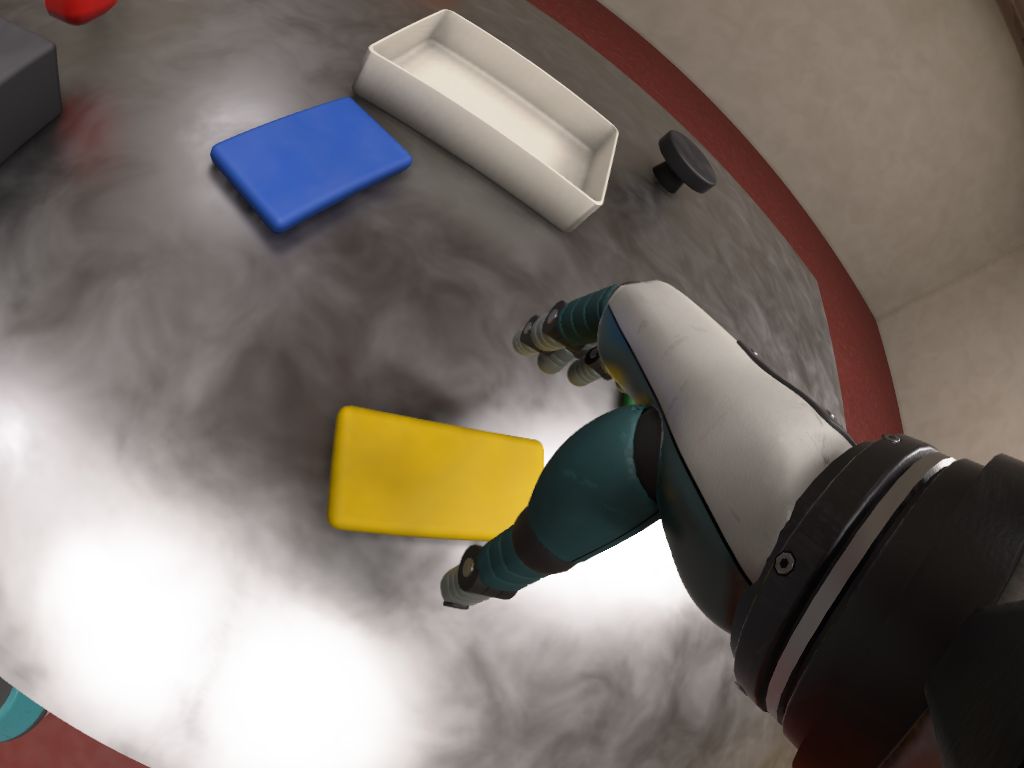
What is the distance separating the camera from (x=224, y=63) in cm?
23.9

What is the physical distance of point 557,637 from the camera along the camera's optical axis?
0.238 m

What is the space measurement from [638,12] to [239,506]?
231.58 inches

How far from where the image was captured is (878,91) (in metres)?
3.461

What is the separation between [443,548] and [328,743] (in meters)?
0.117

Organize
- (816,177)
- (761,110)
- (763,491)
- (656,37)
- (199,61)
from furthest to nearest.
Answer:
(816,177), (761,110), (656,37), (199,61), (763,491)

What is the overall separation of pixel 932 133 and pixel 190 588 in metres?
7.246

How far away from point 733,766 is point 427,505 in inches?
14.62

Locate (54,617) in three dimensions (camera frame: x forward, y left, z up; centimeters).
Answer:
(10.6, 19.5, -9.9)

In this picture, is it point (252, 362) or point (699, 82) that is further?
point (699, 82)

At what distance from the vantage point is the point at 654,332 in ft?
0.359

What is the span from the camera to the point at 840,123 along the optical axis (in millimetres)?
4040

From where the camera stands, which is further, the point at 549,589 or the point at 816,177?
the point at 816,177

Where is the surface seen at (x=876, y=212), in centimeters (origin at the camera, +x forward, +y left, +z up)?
(474.6, -517.7, 243.6)

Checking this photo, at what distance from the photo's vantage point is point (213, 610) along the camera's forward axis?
0.498ft

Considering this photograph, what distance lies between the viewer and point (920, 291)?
17.521ft

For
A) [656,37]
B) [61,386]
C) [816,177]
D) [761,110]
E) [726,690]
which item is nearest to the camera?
[61,386]

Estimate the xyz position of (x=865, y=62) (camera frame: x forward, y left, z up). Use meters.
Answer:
(3.266, -4.133, 3.759)

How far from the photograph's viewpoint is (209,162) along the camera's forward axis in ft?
0.704

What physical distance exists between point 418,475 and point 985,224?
329.27 inches

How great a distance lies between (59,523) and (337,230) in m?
0.219

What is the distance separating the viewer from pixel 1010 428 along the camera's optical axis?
3.382 metres

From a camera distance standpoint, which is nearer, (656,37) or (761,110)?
(656,37)
